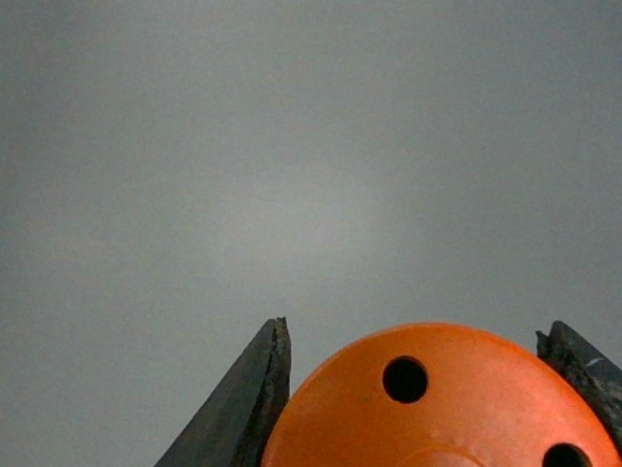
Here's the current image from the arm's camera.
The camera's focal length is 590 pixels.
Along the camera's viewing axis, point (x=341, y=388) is 3.1 in out.
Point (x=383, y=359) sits 3.1 in from the camera.
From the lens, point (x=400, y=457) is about 2.8 in away.
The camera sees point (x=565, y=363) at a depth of 3.5 in.
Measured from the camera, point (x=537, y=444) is 2.8 in away.
